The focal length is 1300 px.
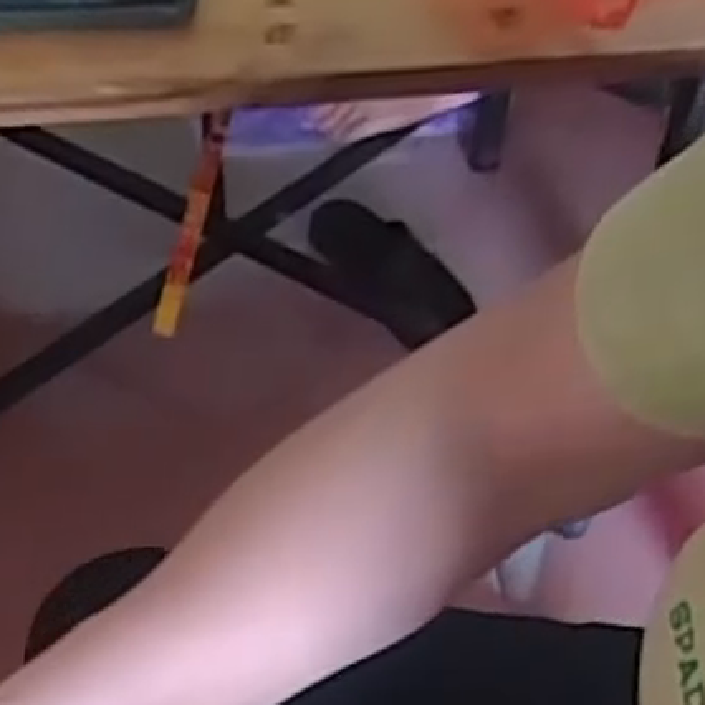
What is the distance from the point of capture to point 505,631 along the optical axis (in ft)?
2.133

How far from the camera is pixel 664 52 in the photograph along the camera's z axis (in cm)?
63.4

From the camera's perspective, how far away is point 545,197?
5.917 feet

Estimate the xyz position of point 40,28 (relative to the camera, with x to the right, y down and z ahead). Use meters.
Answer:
(-0.147, -0.150, 0.621)

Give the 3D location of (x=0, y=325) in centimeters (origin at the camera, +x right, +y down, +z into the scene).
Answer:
(-43.0, -3.3, 157.4)

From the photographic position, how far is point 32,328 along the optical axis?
5.162 ft

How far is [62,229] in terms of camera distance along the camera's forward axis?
1.566 m

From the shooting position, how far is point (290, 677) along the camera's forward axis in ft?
1.471

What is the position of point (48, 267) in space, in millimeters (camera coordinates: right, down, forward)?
(-368, -102, 1571)

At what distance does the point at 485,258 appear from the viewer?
5.929 ft

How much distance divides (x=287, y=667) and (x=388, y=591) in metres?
0.044

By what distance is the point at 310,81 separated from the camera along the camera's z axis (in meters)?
0.623

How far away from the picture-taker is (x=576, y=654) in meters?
0.643
